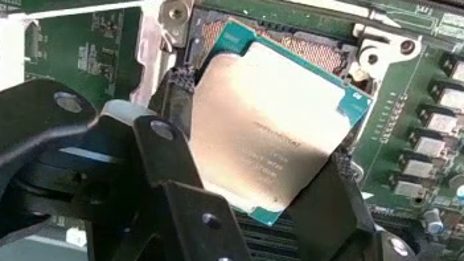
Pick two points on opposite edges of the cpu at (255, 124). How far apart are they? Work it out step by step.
Real span ≈ 4.4 cm
Edge pixels: (189, 85), (322, 164)
Span in the image = √((322 - 189)² + (164 - 85)²) = 155 px
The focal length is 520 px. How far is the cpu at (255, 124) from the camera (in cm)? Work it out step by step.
Distance from the camera = focal length · real span / span in the image = 520 · 4.4 / 155 = 14.8 cm
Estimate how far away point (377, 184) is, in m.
0.218
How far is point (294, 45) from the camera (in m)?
0.183
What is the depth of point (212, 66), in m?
0.134
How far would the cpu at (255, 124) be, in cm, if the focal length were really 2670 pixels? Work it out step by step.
Distance from the camera = focal length · real span / span in the image = 2670 · 4.4 / 155 = 75.8 cm
